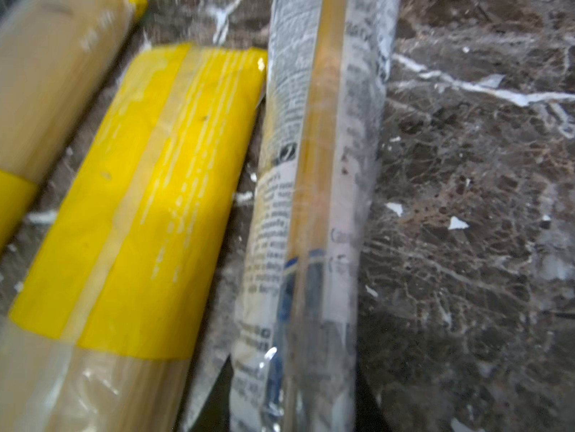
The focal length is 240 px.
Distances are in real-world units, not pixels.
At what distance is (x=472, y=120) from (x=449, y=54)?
0.044 metres

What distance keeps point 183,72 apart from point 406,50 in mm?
132

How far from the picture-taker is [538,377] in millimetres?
94

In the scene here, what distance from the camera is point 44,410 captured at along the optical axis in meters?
0.078

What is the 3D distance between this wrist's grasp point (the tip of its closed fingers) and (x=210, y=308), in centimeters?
4.4

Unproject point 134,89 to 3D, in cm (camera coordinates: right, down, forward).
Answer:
(-8.1, -6.2, 12.9)

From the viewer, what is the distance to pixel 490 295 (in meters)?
0.105

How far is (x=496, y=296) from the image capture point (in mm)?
104

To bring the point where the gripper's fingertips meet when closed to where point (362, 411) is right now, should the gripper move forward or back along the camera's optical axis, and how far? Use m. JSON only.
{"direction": "back", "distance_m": 0.032}

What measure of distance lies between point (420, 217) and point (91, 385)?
0.146m

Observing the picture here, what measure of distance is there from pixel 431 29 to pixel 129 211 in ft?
0.644

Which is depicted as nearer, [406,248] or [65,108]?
[406,248]

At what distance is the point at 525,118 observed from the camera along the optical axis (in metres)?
0.129

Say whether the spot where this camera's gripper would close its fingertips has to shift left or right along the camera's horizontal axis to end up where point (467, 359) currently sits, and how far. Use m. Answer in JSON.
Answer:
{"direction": "right", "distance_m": 0.076}

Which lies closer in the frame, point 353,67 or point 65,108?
point 353,67

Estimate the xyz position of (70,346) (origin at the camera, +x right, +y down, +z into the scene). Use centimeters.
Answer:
(-7.8, 4.4, 8.5)

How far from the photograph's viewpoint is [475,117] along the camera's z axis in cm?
13.2

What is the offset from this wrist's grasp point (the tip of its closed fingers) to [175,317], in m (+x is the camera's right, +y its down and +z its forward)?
(-0.044, -0.015, 0.004)

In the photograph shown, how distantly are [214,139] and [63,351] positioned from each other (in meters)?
0.098

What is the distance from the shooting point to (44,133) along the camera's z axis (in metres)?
0.141

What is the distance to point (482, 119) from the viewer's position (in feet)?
0.430

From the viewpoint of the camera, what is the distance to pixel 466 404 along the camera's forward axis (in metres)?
0.094

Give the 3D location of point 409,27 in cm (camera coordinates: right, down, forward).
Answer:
(7.7, -11.0, 15.6)

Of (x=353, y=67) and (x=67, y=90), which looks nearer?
(x=353, y=67)

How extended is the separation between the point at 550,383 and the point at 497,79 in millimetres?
141
